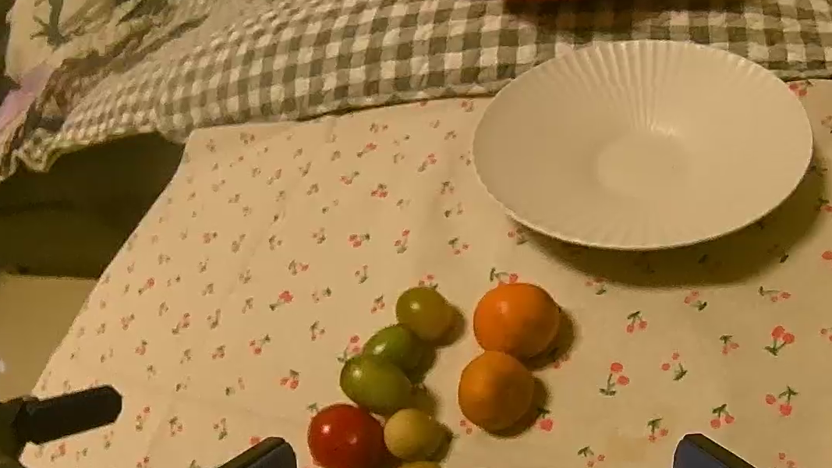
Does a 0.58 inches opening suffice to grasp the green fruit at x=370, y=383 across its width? No.
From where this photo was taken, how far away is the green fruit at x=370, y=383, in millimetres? 269 millimetres.
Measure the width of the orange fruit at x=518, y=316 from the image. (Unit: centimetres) 4.2 centimetres.
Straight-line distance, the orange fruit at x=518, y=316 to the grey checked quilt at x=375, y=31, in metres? 0.344 metres.
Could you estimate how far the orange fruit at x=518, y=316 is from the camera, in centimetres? 27.6 centimetres.
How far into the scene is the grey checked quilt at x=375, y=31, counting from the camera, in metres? 0.481 metres.
